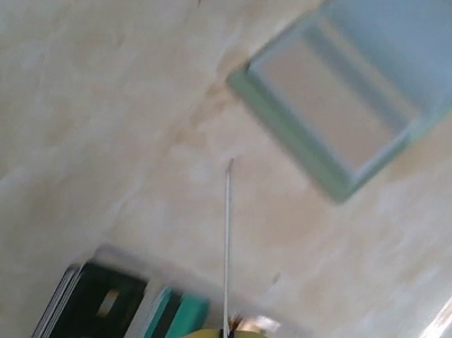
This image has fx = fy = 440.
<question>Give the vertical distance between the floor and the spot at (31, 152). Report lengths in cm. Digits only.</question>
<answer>0.0</answer>
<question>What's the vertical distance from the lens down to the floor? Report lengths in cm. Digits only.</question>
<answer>25.9</answer>
